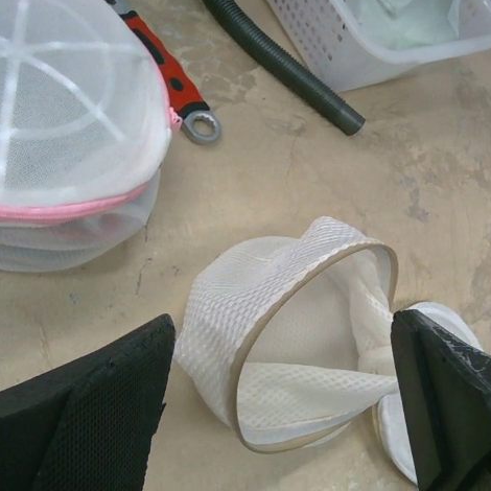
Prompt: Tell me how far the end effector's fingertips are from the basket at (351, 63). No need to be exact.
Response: About 0.34 meters straight-line.

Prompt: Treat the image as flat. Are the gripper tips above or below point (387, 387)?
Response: In the image, the gripper tips are above point (387, 387).

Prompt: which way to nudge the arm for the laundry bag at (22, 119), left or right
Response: Confirmed: left.

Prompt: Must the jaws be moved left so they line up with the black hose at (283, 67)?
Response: yes

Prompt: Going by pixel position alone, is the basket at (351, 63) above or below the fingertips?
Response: In the frame, the basket at (351, 63) is above the fingertips.

